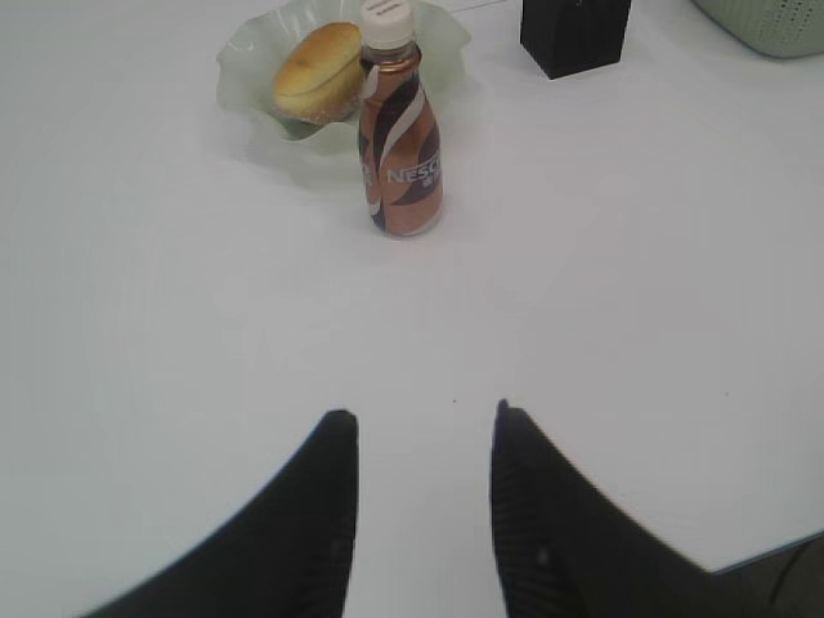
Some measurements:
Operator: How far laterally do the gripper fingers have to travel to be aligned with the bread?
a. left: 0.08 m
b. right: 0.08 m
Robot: a. left: 0.08 m
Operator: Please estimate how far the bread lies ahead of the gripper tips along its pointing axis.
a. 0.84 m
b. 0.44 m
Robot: b. 0.44 m
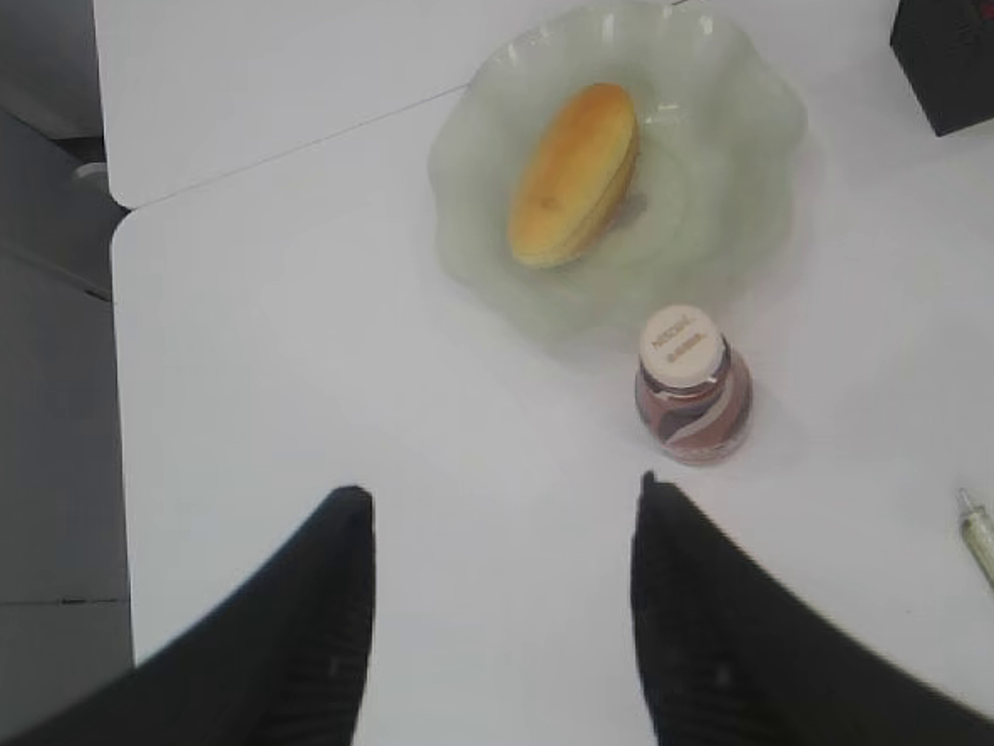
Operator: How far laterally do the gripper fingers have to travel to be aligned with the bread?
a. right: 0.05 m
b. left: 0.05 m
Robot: a. right: 0.05 m
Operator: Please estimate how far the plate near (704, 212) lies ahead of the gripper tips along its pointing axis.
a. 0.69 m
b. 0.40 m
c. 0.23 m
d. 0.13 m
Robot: b. 0.40 m
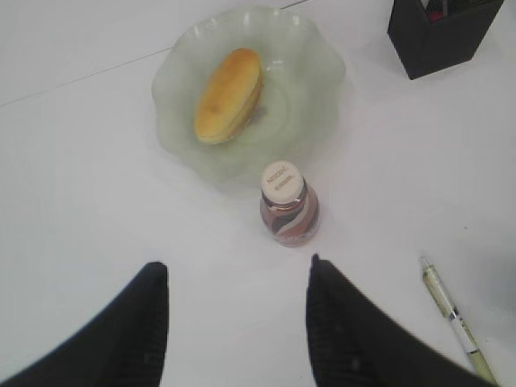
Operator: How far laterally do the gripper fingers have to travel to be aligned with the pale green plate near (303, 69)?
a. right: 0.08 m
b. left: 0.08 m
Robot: a. right: 0.08 m
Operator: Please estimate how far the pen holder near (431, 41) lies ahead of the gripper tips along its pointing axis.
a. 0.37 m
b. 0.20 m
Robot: a. 0.37 m
